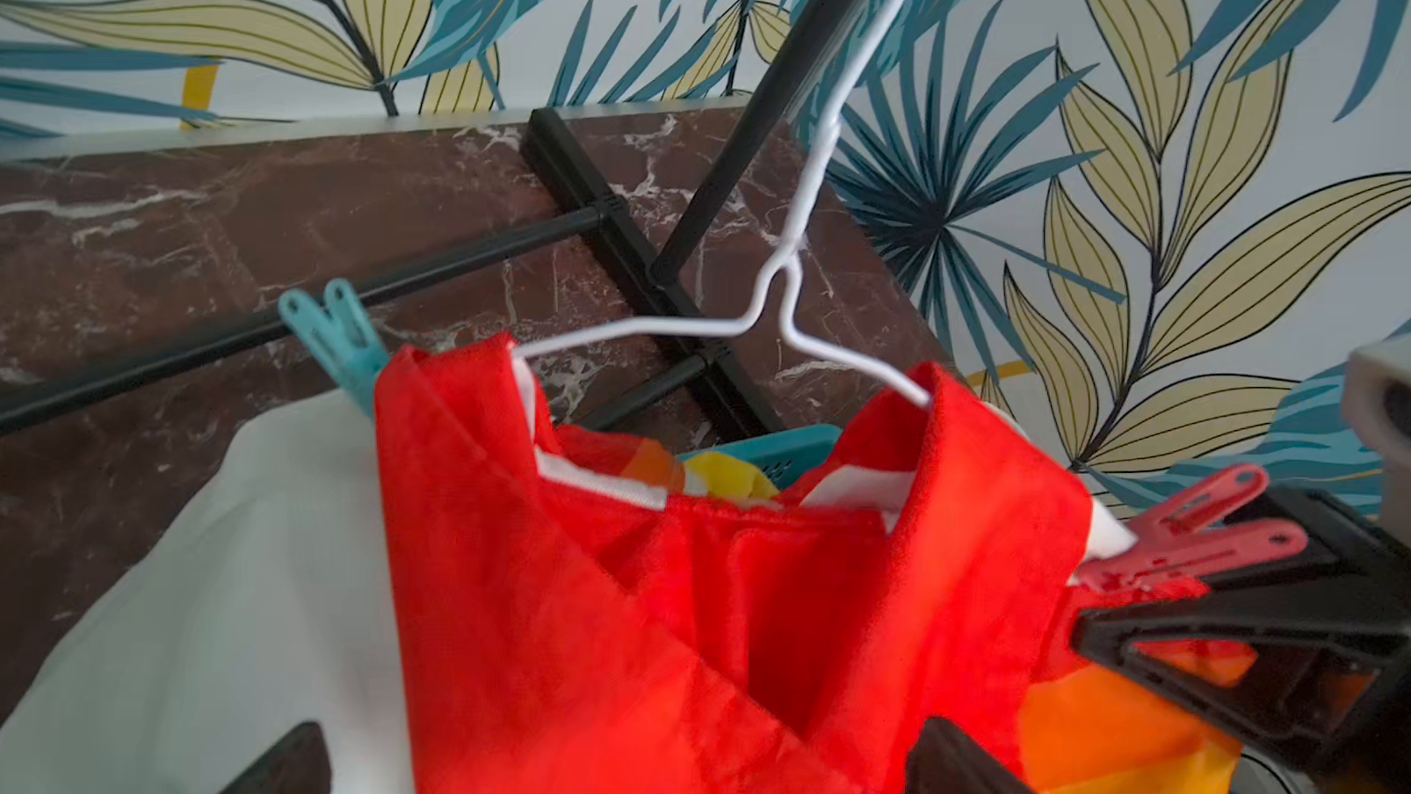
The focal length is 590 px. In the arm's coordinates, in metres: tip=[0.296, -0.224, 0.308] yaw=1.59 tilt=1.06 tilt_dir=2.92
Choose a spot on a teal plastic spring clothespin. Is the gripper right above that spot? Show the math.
Teal plastic spring clothespin: pixel (361, 360)
Spot straight below the gripper: (526, 758)
Gap right in the image ≈ -0.058 m
Gap up in the image ≈ 0.102 m
Image right, in the arm's axes = (cos(yaw), sin(yaw)) = (cos(1.59), sin(1.59)) = (-0.019, 1.000)
Image up, in the arm's axes = (-sin(yaw), cos(yaw)) = (-1.000, -0.019)
Move = gap right × image right + gap up × image up = -0.058 × (-0.019, 1.000) + 0.102 × (-1.000, -0.019) = (-0.101, -0.060) m
Goal = tip + move = (0.296, -0.224) + (-0.101, -0.060) = (0.195, -0.284) m
Distance to move = √((-0.101)² + (-0.060)²) = 0.117 m
Lined up (within 0.02 m)? 0.117 ≥ 0.02, so no
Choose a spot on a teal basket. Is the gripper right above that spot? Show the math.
Teal basket: pixel (789, 452)
Spot straight below the gripper: (526, 758)
Gap right in the image ≈ 0.198 m
Gap up in the image ≈ 0.173 m
Image right, in the arm's axes = (cos(yaw), sin(yaw)) = (cos(1.59), sin(1.59)) = (-0.019, 1.000)
Image up, in the arm's axes = (-sin(yaw), cos(yaw)) = (-1.000, -0.019)
Move = gap right × image right + gap up × image up = 0.198 × (-0.019, 1.000) + 0.173 × (-1.000, -0.019) = (-0.177, 0.195) m
Goal = tip + move = (0.296, -0.224) + (-0.177, 0.195) = (0.119, -0.029) m
Distance to move = √((-0.177)² + 0.195²) = 0.263 m
Lined up (within 0.02 m)? 0.263 ≥ 0.02, so no
